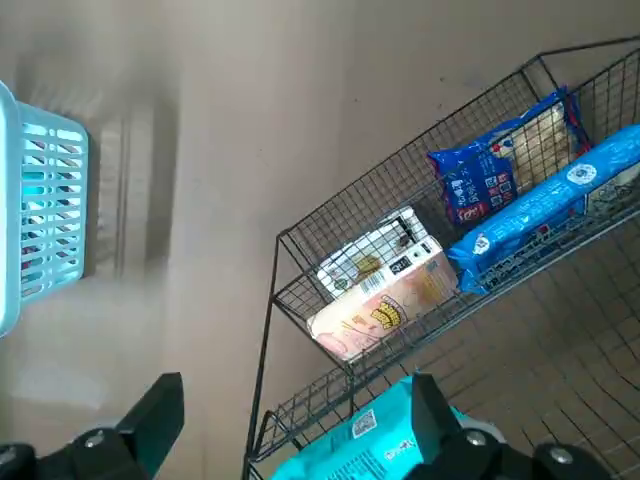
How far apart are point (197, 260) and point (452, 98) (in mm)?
450

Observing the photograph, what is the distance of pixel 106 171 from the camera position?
1.989 ft

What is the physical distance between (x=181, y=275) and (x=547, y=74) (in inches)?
23.88

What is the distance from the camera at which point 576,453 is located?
0.292 ft

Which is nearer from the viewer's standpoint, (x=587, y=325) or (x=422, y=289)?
(x=422, y=289)

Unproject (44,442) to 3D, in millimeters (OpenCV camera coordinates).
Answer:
(-500, 363, 695)

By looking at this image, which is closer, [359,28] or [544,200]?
[544,200]

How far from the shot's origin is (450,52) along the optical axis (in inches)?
20.81

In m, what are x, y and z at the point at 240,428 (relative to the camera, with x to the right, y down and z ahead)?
(-0.137, 0.316, 0.651)

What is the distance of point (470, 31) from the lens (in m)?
0.522

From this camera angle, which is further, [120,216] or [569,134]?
[120,216]

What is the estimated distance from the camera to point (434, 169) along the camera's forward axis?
0.515 meters

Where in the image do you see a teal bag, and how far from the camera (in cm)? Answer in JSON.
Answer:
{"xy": [381, 431], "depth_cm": 20.9}

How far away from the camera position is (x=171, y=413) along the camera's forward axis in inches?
5.01

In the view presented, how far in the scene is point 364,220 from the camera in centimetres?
57.4

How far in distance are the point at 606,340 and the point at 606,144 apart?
0.350 meters

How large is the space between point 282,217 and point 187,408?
0.369 meters

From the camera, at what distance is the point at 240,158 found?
582mm
